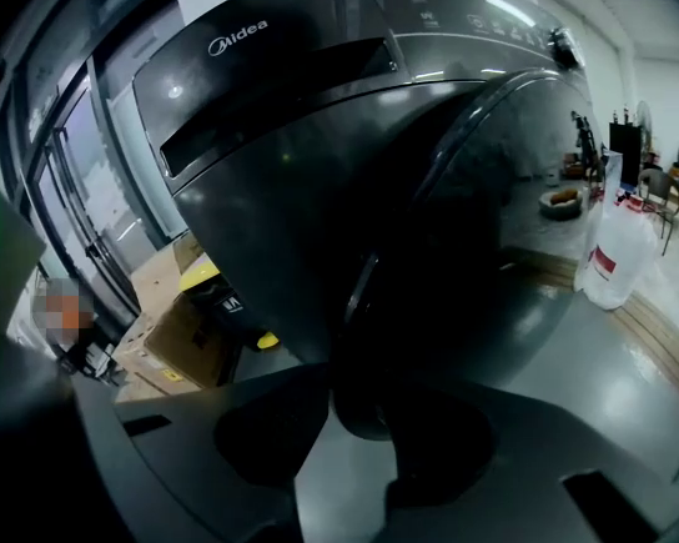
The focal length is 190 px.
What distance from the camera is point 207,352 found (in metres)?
0.783

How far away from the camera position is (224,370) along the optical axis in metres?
0.830

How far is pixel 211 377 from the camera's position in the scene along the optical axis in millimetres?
741

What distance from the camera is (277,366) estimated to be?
833 millimetres

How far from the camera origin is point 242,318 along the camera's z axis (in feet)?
2.680

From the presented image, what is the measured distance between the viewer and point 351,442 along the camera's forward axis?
0.469m

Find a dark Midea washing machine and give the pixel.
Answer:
(301,85)

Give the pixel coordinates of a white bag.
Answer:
[619, 261]

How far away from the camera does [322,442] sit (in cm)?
49.4

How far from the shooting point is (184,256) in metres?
0.824
